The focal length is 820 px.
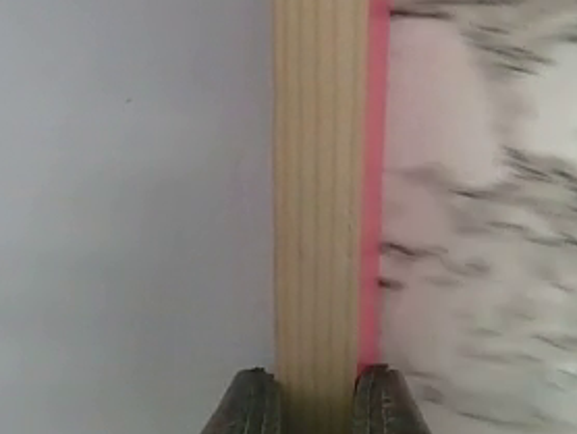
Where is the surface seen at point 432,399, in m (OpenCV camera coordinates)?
(0.028, 0.035, 0.152)

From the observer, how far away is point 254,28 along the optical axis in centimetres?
14.1

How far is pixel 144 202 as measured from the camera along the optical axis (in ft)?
0.512

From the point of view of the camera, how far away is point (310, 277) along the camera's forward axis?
13.5cm

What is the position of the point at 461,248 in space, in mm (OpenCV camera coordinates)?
(31, 6, 142)

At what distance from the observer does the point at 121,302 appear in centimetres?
16.4

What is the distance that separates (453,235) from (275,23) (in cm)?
4.7

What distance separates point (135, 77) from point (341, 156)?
0.141ft

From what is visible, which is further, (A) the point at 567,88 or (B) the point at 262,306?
(B) the point at 262,306

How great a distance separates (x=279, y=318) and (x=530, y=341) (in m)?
0.046

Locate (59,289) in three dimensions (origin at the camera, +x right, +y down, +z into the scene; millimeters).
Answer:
(-46, 15, 167)

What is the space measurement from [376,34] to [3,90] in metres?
0.072

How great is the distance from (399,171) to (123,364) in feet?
0.230

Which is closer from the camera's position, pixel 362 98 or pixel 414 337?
pixel 362 98

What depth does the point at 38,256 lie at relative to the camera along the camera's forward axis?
0.544ft

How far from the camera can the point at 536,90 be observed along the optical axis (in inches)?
5.18

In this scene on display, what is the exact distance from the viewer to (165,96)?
14.9 cm

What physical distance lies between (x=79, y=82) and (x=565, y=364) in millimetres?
102

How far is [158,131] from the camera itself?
15.1cm

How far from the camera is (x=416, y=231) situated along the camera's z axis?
0.144 meters

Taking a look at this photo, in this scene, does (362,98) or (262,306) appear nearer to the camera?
(362,98)
